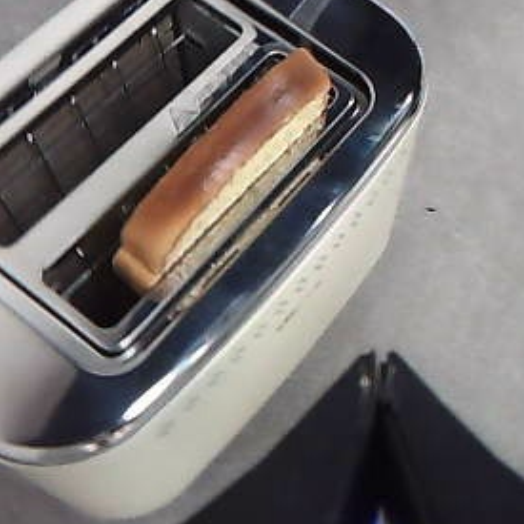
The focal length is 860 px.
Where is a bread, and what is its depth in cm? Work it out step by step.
Pixel: (227, 187)
Edge pixels: (125, 277), (324, 70)
Span in the image = √((324 − 125)² + (277 − 70)²) = 287 px
True span ≈ 11.3 cm
Depth = focal length × true span ÷ span in the image = 860 × 11.3 ÷ 287 = 33.9 cm
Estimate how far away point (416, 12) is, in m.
0.629
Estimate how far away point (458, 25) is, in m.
0.627
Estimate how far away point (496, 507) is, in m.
0.085
